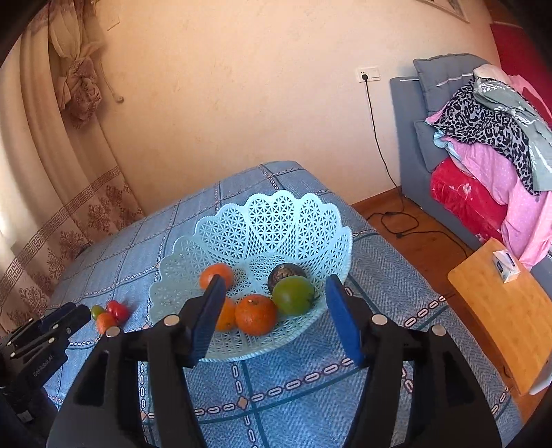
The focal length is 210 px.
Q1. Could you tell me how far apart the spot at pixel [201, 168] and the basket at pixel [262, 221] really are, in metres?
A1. About 0.931 metres apart.

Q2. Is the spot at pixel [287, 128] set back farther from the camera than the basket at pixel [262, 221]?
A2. Yep

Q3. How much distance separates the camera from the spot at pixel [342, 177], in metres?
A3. Approximately 1.268 metres.

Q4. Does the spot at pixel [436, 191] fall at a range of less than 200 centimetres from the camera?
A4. Yep

